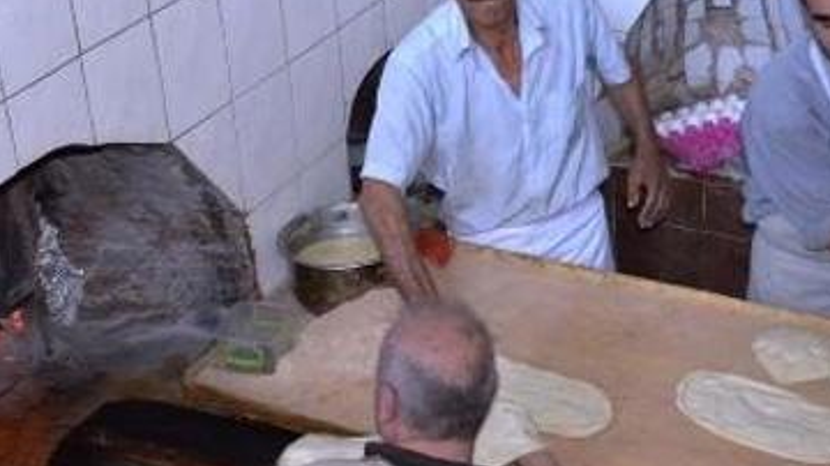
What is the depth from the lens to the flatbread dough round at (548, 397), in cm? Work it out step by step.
Opposite edges: (499, 384), (612, 420)
Real span across the view ≈ 30.5 cm
Span in the image = √((612 − 499)² + (420 − 384)²) = 119 px
Focal length ≈ 1490 px
Depth = focal length × real span / span in the image = 1490 × 30.5 / 119 = 381.9 cm
